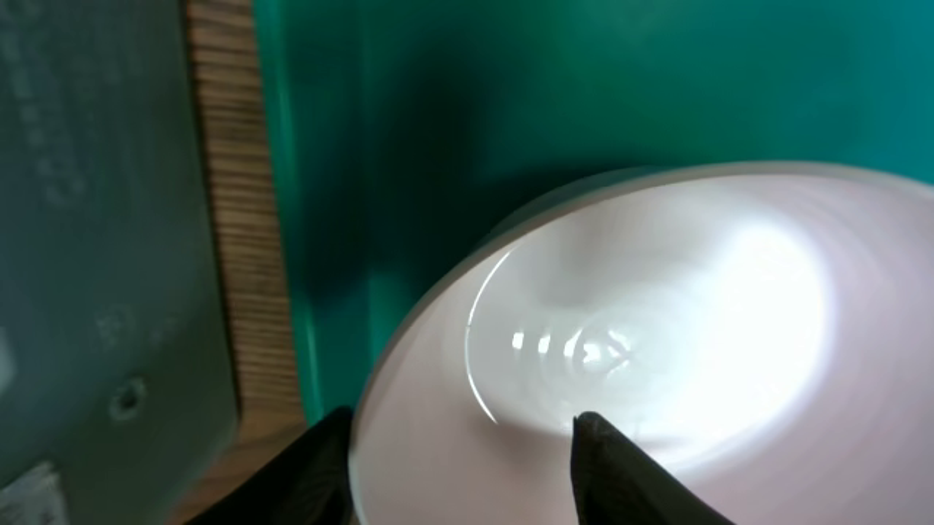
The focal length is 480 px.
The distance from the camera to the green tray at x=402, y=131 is eleven centimetres.
